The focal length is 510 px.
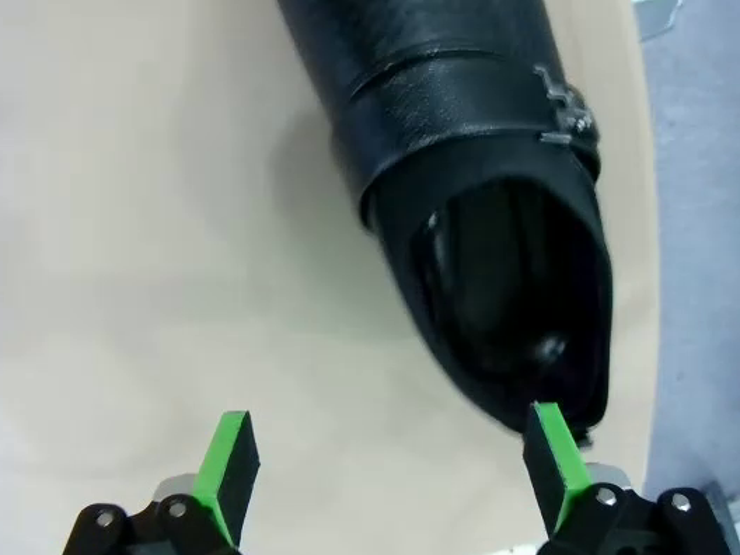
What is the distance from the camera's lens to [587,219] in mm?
137

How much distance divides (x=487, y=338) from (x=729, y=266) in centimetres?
149.6

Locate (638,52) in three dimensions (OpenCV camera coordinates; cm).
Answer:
(11.8, -10.0, 18.9)

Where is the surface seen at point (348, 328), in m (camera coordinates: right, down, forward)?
(-0.011, 0.026, 0.260)

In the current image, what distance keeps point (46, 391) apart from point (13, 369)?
2.8cm

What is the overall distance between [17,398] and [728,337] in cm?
183.7

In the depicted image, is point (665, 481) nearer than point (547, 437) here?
No

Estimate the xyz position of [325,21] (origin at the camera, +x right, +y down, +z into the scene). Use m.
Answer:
(-0.013, -0.074, 0.136)

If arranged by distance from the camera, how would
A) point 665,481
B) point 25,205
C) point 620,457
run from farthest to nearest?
point 665,481
point 620,457
point 25,205

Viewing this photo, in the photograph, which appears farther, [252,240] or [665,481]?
[665,481]

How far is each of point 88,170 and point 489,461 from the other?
0.297 metres

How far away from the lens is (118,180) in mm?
213

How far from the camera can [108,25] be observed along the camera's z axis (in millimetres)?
175

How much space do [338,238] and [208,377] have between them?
0.383 feet

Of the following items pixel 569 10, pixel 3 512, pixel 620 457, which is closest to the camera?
pixel 569 10

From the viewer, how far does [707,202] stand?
1.159m

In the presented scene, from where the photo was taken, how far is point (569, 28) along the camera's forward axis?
184 millimetres

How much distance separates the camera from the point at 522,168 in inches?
4.69

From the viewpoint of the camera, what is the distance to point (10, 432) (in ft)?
1.019

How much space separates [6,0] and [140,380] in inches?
8.66

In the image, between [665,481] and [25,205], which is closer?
[25,205]

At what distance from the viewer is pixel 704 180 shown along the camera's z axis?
1123mm

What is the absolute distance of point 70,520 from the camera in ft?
1.238
